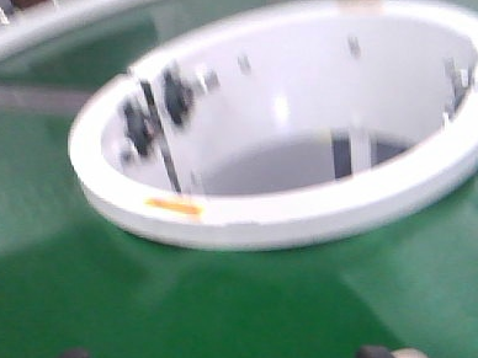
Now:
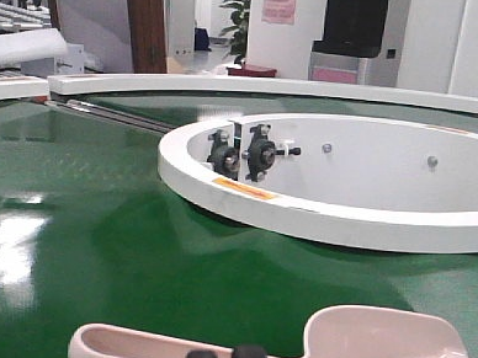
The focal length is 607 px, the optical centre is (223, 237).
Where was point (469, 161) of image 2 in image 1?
[393, 43]
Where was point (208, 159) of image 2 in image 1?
[127, 137]
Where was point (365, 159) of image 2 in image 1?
[287, 65]
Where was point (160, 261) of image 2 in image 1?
[116, 332]
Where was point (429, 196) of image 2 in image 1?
[361, 86]
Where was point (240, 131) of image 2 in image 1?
[150, 90]
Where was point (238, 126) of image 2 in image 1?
[146, 86]
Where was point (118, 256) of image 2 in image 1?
[72, 341]
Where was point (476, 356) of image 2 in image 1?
out of view
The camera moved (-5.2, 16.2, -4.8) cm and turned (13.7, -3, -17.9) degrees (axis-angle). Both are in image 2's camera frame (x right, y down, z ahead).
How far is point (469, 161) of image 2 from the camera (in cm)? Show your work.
Match in image 1: (393, 43)
Lens distortion: small
With the camera's turn undone = (393, 43) rotated by (-13.7, 3, 17.9) degrees = (449, 254)
Disparity in y = 254 − 161 = 93 px
Pixels from centre = 254 − 237 = 17 px
Depth = (focal length × move down − pixels from centre × move ahead) / disparity = (607 × 16.2 − 17 × (-4.8)) / 93 = (9833.4 − (-81.6)) / 93 = 9915 / 93 = 106.6 cm
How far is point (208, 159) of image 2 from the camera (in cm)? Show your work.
Match in image 1: (127, 137)
Lens distortion: small
With the camera's turn undone = (127, 137) rotated by (-13.7, 3, 17.9) degrees = (172, 262)
Disparity in y = 262 − 159 = 103 px
Pixels from centre = 262 − 237 = 25 px
Depth = (focal length × move down − pixels from centre × move ahead) / disparity = (607 × 16.2 − 25 × (-4.8)) / 103 = (9833.4 − (-120)) / 103 = 9953.4 / 103 = 96.6 cm
